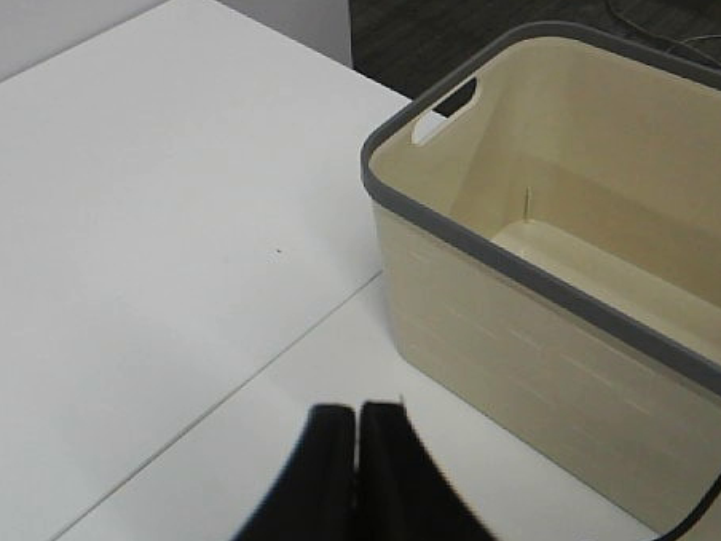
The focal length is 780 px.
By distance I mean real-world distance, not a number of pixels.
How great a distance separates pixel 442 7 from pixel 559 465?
2.19 metres

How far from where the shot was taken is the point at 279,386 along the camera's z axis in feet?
2.22

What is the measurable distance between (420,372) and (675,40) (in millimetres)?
2020

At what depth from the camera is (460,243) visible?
1.610 ft

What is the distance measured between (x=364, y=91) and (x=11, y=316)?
1.561ft

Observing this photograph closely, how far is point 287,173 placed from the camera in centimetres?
86.6

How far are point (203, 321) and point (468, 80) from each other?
12.79 inches

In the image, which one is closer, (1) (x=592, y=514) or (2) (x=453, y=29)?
(1) (x=592, y=514)

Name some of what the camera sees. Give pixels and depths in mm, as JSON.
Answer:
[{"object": "beige basket", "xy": [531, 337], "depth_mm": 508}]

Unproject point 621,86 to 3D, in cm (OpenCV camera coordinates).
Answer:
(20.4, -14.4, 61.8)

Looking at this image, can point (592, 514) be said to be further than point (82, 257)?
No

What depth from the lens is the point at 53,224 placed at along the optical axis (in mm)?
834

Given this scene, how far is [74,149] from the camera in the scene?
3.014 ft

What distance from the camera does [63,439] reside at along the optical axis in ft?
2.15

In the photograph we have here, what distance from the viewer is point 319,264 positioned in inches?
30.34

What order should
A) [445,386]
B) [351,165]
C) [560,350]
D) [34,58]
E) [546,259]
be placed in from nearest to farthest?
[560,350]
[445,386]
[546,259]
[351,165]
[34,58]

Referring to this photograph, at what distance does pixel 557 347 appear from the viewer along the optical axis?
0.49m

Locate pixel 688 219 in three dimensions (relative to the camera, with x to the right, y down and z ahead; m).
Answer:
(0.269, -0.042, 0.653)
